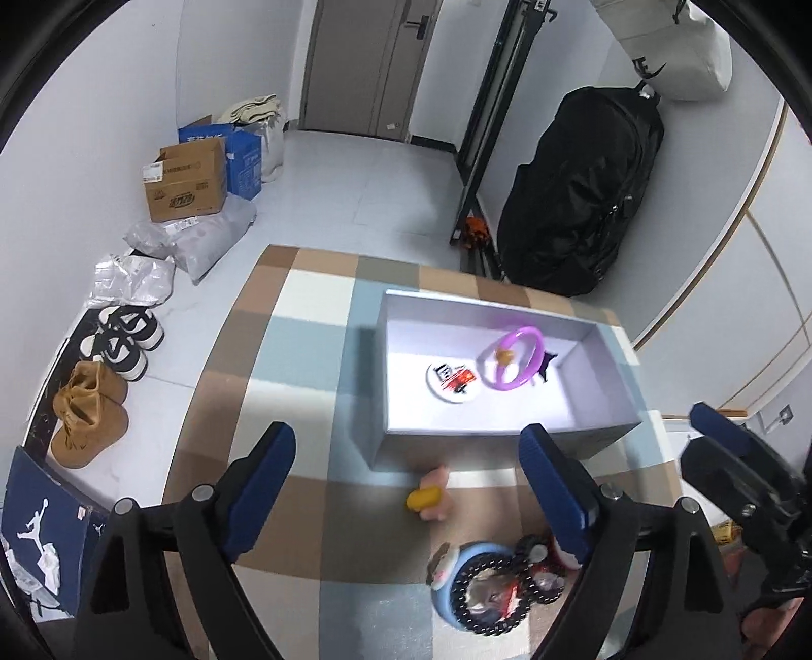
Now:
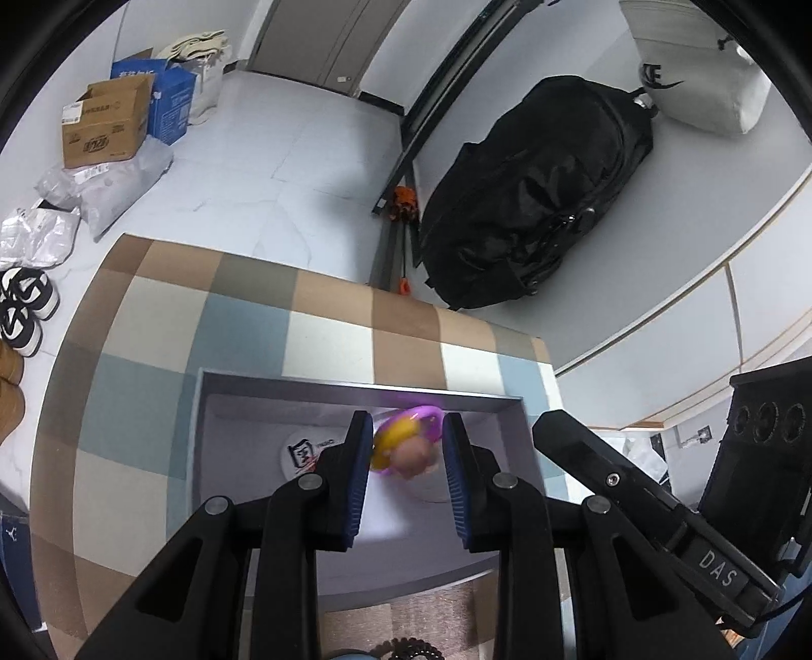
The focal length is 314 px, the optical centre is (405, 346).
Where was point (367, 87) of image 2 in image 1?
[416, 130]
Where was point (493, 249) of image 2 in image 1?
[560, 248]
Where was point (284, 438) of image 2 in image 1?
[429, 364]
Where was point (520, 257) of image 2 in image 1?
[583, 250]
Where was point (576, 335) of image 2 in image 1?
[642, 309]
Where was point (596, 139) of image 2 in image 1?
[615, 136]
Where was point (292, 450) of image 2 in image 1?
[436, 370]
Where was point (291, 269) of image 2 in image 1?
[412, 264]
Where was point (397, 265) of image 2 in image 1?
hidden
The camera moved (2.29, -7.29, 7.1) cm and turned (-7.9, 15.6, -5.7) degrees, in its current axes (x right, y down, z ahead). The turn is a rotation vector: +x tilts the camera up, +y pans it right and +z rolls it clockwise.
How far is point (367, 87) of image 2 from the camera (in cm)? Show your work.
Match in image 1: (416, 130)
Lens distortion: too large to triangulate
Depth ≈ 162.2 cm
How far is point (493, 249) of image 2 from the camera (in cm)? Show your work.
Match in image 1: (560, 248)
Lens distortion: too large to triangulate
Depth ≈ 42.4 cm
